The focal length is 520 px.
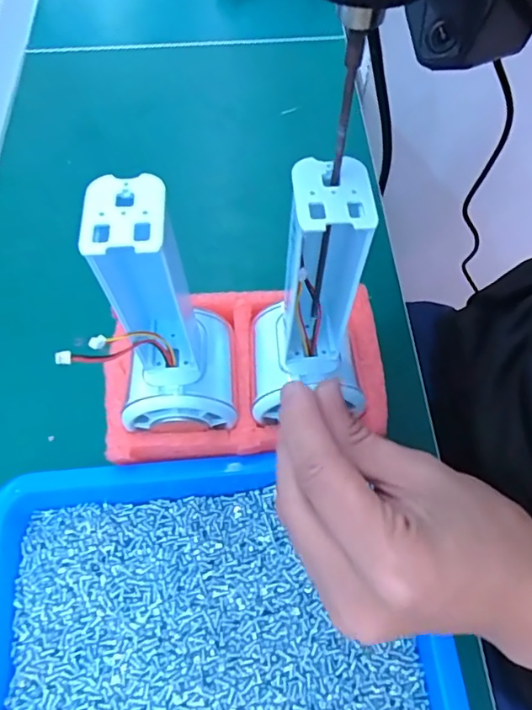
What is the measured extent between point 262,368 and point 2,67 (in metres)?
0.69

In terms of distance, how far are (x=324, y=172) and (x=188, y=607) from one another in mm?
209

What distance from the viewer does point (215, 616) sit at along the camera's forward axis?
25.0 centimetres

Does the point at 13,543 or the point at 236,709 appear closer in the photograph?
the point at 236,709

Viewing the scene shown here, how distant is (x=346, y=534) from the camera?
0.532 feet

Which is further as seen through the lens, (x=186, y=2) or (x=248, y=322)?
(x=186, y=2)

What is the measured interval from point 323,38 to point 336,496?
470 millimetres

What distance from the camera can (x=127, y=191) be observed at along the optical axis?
0.561ft

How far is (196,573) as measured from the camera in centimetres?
26.1

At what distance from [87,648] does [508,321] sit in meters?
0.34

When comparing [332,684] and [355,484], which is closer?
[355,484]

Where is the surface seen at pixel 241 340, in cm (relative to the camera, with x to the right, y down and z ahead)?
(-1.4, -0.8, 28.4)

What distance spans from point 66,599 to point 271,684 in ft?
0.35

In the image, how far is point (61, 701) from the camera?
23.6cm

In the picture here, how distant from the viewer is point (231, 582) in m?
0.26

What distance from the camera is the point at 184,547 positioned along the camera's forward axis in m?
0.27

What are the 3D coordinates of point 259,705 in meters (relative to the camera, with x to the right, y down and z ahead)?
(-0.003, 0.156, 0.230)

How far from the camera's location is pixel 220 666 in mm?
239

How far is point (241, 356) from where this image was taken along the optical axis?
0.28m

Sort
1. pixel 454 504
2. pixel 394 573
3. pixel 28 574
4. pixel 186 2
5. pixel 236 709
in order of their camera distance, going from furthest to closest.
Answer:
pixel 186 2, pixel 28 574, pixel 236 709, pixel 454 504, pixel 394 573

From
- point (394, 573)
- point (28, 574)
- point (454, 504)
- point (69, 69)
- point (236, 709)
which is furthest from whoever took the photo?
point (69, 69)

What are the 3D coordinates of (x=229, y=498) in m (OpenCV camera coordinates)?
(-0.020, 0.077, 0.278)

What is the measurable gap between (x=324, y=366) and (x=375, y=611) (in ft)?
0.37
